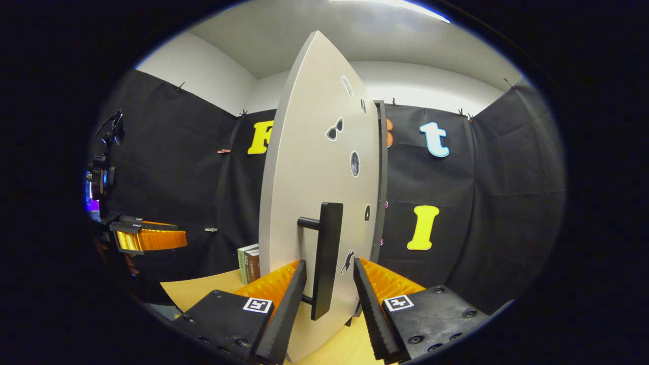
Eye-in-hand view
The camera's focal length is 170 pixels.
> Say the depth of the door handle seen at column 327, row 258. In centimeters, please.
13.5
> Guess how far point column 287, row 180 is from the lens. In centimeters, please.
13.6
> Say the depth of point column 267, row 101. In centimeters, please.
139.1
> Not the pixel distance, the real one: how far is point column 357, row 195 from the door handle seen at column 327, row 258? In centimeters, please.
16.1
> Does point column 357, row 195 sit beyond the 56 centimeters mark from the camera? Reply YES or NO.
NO
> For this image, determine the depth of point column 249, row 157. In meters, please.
1.036
